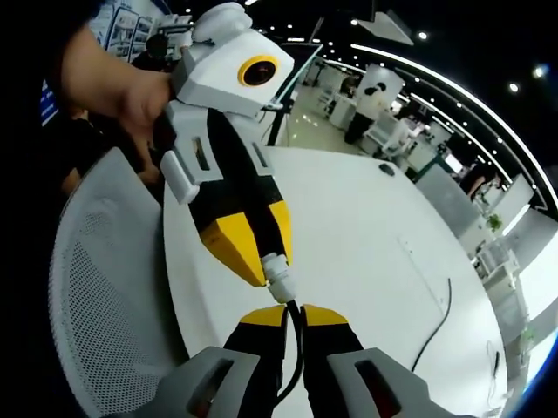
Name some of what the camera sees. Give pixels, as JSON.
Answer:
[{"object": "white cable gland", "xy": [277, 272]}]

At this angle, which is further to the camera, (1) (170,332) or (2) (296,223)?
(2) (296,223)

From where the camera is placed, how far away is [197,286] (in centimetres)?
24.4

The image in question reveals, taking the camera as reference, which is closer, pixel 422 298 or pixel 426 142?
pixel 422 298

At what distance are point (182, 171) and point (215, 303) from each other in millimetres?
224

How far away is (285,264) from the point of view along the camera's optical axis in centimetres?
11.4

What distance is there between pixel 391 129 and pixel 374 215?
8.438ft

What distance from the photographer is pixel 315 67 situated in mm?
4282

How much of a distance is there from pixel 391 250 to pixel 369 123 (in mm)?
3105

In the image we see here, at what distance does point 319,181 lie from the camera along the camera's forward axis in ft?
1.782

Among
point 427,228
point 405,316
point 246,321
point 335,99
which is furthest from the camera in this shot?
point 335,99

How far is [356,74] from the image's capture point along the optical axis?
409.7 cm

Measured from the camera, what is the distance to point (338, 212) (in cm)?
47.2

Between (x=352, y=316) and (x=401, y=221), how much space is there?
0.430 m

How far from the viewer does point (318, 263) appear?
347 mm

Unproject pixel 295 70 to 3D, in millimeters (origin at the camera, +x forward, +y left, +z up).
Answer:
(419, -23, 430)

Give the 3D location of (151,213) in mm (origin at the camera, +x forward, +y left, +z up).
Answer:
(276, 254, 6)

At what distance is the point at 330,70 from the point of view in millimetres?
4182
